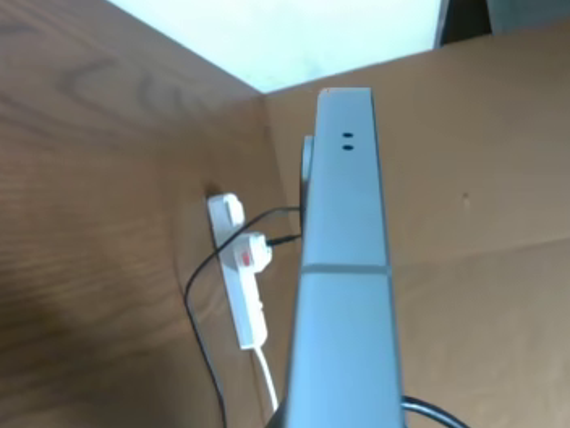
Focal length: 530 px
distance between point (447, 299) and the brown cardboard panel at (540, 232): 223 millimeters
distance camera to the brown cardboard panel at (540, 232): 986 millimeters
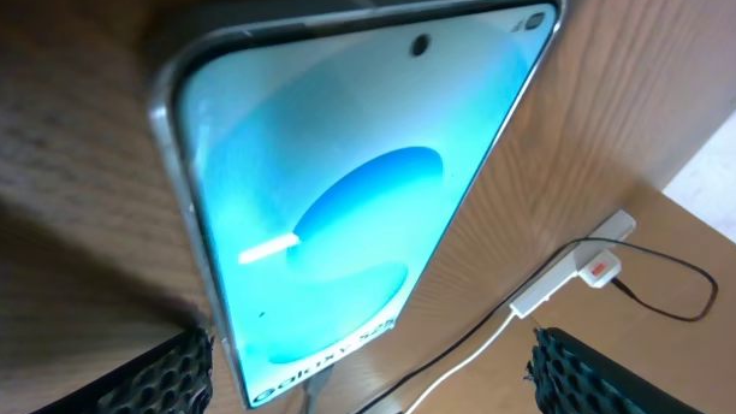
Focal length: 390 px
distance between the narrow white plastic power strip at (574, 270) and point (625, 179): 213 millimeters
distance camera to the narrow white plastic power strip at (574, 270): 539 millimeters
